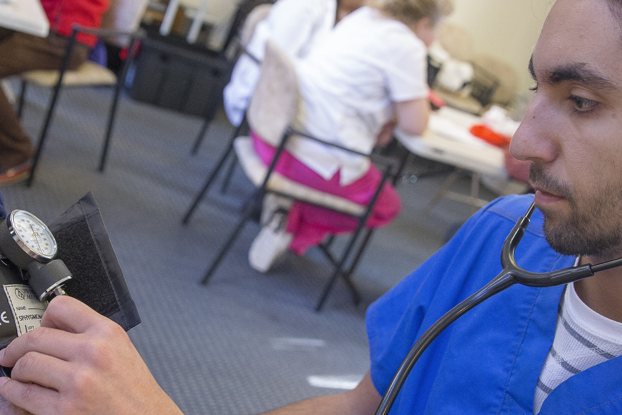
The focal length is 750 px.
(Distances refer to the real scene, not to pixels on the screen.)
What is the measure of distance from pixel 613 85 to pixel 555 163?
0.32 ft

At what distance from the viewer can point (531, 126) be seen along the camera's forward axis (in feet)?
2.78

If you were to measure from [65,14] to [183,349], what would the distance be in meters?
1.52

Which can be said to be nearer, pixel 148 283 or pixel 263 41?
pixel 148 283

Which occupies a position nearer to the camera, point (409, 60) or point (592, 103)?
point (592, 103)

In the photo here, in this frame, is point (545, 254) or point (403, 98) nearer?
point (545, 254)

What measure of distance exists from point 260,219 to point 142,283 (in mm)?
879

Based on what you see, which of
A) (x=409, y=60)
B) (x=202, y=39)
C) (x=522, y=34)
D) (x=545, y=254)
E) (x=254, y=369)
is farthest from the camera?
(x=522, y=34)

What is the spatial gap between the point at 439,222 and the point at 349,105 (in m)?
1.97

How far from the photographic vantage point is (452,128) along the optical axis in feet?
10.8

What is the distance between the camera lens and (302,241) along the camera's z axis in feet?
9.92

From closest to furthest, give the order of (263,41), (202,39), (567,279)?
(567,279) → (263,41) → (202,39)

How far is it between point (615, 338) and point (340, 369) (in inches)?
71.1

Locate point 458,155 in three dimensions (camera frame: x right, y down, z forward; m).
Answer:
(0.54, -0.19, 2.85)

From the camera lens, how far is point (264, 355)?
96.5 inches

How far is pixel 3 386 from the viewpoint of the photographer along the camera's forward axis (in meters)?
0.63

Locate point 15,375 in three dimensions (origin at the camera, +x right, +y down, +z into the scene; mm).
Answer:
(-256, 146, 629)

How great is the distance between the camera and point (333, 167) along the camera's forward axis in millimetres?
2733

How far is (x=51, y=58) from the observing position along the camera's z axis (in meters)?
2.87

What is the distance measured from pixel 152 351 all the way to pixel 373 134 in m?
1.24

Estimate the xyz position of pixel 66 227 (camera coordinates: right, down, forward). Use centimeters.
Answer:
(-24, 2, 73)

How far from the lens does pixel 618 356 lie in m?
0.81

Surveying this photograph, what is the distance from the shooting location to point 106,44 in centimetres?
460
